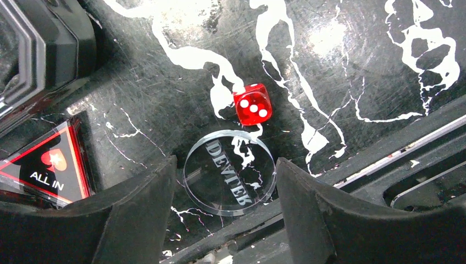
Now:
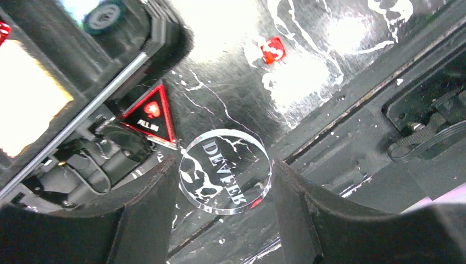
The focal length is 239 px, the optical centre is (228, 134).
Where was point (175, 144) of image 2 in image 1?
hidden
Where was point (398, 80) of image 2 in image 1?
[413, 162]
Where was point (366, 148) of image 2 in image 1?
hidden
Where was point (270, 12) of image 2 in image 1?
[257, 42]
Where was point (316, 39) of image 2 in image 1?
[319, 93]
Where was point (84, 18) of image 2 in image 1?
out of view
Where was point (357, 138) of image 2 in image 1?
hidden
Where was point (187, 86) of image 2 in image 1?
[114, 130]
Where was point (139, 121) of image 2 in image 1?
[33, 174]
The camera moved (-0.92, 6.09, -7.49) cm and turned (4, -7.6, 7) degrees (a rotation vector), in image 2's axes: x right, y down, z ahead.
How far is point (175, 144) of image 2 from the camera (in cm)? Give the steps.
In image 1: hidden, so can't triangulate
Depth ≈ 24.3 cm
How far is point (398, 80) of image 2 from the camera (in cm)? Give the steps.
In image 1: (413, 162)
Lens distortion: small
Corrected for the turn = (413, 162) rotated by (-4, 7.6, -7) degrees = (475, 156)
Parallax in x = 475 - 398 = 77 px
Pixels from centre = 475 - 228 = 247 px
Depth = (focal length × move right - pixels from centre × move ahead) / parallax = (239 × (-0.92) - 247 × (-7.49)) / 77 = (-219.88 - (-1850.03)) / 77 = 1630.15 / 77 = 21.2 cm
